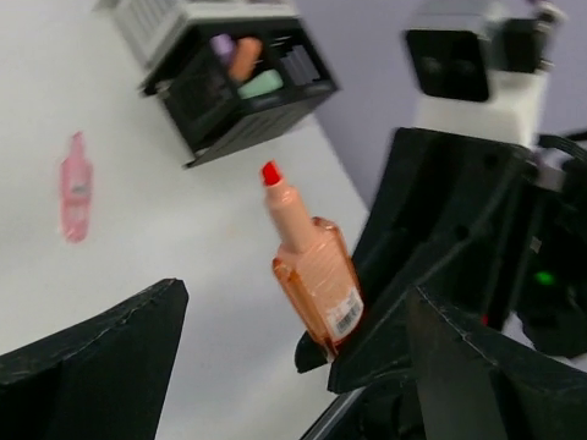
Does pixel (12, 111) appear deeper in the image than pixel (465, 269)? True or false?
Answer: true
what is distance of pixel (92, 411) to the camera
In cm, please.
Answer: 9.2 cm
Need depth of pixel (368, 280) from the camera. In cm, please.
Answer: 20.7 cm
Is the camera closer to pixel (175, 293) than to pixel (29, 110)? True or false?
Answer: true
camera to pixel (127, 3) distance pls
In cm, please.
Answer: 56.4 cm
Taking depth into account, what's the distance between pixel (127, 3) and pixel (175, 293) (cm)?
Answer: 52.0 cm
